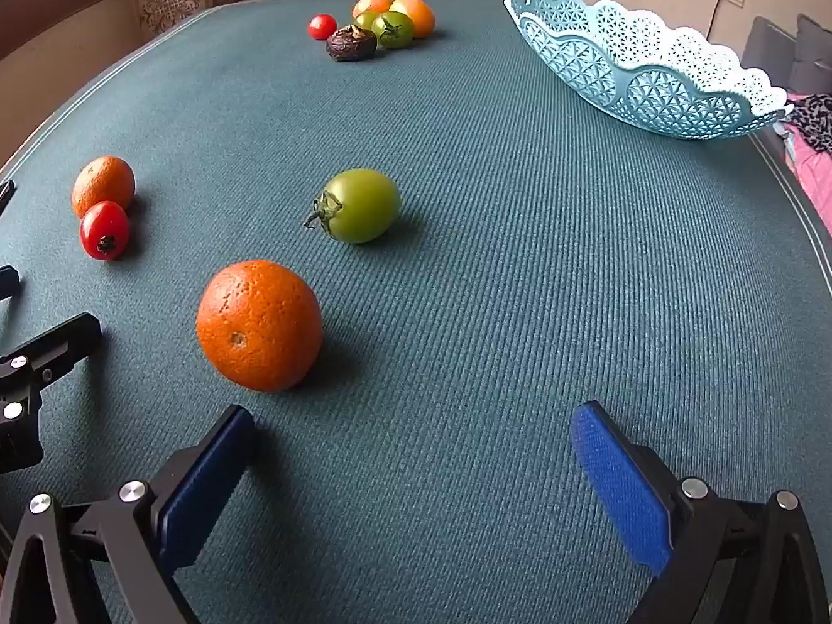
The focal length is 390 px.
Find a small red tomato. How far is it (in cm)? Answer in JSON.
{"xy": [104, 233], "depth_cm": 13.5}
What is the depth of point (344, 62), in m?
0.254
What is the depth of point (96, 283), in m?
0.141
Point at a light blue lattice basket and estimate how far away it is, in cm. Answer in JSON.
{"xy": [662, 80], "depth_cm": 13.2}
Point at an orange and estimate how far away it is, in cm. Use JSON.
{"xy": [257, 315], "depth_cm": 9.5}
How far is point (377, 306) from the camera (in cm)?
13.3
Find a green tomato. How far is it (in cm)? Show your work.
Pixel: (355, 207)
Edge pixels: (341, 240), (373, 170)
Size in the image = √((373 - 341)² + (240 - 170)²) = 77 px
Real size ≈ 2.8 cm
Depth = focal length · real size / size in the image = 390 · 2.8 / 77 = 14.2 cm
